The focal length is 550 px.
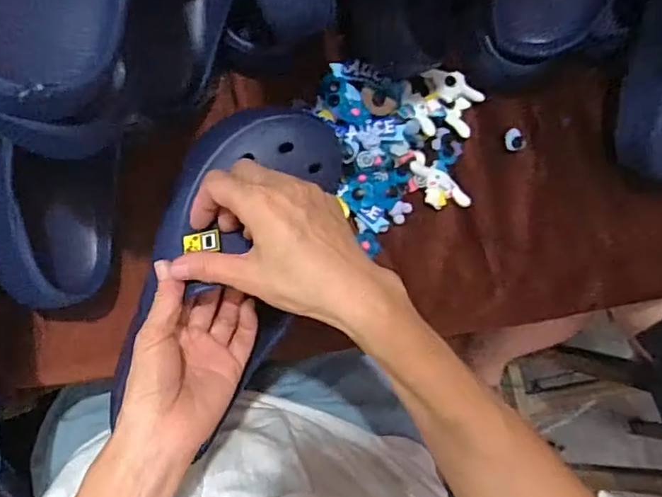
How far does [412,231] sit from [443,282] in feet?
0.167

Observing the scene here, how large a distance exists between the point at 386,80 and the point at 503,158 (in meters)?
0.131

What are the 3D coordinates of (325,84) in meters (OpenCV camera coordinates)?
(-0.008, -0.145, 0.498)

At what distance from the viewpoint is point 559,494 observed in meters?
0.372

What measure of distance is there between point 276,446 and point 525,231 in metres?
0.294

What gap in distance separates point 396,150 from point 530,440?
24.5cm

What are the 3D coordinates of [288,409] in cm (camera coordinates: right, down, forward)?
(-4.4, 15.6, 54.0)

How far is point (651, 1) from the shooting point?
52.1 cm

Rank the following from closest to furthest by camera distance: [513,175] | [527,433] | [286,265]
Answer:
[286,265] → [527,433] → [513,175]

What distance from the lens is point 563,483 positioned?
37.7 centimetres

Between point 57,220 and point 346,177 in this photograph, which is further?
point 346,177

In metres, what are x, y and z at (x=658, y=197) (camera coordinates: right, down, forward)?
(0.289, -0.047, 0.588)

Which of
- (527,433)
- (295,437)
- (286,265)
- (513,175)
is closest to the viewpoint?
(286,265)

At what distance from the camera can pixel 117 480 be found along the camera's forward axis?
0.311 meters

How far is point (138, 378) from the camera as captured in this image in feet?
1.069

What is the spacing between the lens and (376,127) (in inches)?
19.09

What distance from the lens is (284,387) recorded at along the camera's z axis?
0.558 m

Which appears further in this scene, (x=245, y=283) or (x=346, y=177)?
(x=346, y=177)

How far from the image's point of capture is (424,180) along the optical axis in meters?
0.514

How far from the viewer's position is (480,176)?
541 millimetres

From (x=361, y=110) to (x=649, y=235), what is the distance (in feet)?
1.010

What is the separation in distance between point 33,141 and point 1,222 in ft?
0.223

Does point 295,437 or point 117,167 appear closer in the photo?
point 117,167
